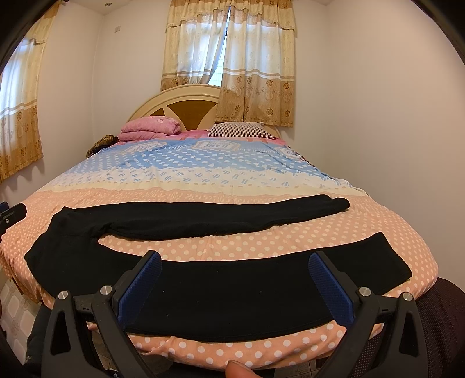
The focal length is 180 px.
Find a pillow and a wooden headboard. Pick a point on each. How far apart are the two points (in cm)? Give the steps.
Pillow: pixel (228, 129), depth ≈ 153.1 cm
Wooden headboard: pixel (191, 104), depth ≈ 164.2 cm
Gap in the image plane ≈ 54.0 cm
Depth gap = 164.2 - 153.1 = 11.1 cm
Distance = √(gap in the image plane² + depth gap²) = √(54.0² + 11.1²) = 55.1 cm
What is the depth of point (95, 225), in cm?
28.6
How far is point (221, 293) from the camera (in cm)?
21.2
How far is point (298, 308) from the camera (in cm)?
18.6
